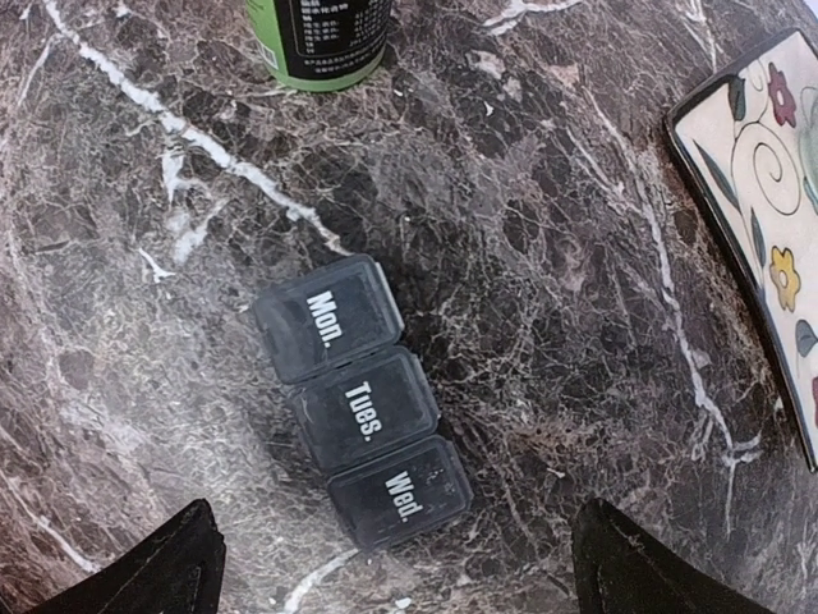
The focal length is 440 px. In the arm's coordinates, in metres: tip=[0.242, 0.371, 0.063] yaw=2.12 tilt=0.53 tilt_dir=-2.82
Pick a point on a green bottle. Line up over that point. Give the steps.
Green bottle: pixel (322, 45)
Spot straight below the gripper: (386, 492)
Gap right in the image: about -0.020 m
Gap up in the image: about 0.135 m
Image right, in the arm's axes = (cos(yaw), sin(yaw)) = (cos(2.12), sin(2.12)) = (-0.522, 0.853)
Image up, in the arm's axes = (-sin(yaw), cos(yaw)) = (-0.853, -0.522)
Move = gap right * image right + gap up * image up = -0.020 * (-0.522, 0.853) + 0.135 * (-0.853, -0.522) = (-0.105, -0.088) m
New position = tip + move = (0.242, 0.371) + (-0.105, -0.088) = (0.137, 0.283) m
Distance to move = sqrt((-0.105)^2 + (-0.088)^2) = 0.137 m
Already lined up (within 0.02 m)? 0.137 >= 0.02, so no
